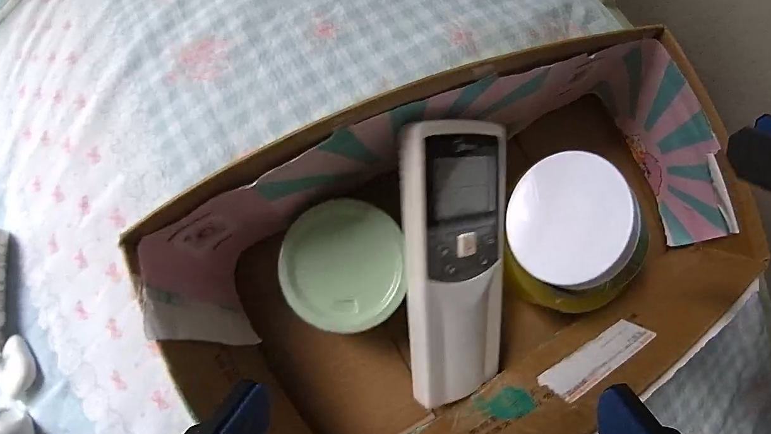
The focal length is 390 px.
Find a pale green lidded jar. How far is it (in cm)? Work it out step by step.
Location: (341, 265)
Opposite edges: (338, 199), (344, 333)
Size in the image = √((344 − 338)² + (333 − 199)²) = 134 px
Actual size ≈ 6.9 cm
Depth = focal length × actual size / size in the image = 390 × 6.9 / 134 = 20.1 cm
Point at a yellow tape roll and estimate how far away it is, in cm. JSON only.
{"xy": [586, 298], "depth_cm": 21.6}
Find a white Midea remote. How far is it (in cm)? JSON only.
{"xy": [454, 261], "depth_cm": 19.9}
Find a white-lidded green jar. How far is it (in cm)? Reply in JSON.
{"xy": [570, 228], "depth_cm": 18.2}
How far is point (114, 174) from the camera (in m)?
0.206
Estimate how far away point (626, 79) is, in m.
0.227
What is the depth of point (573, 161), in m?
0.183
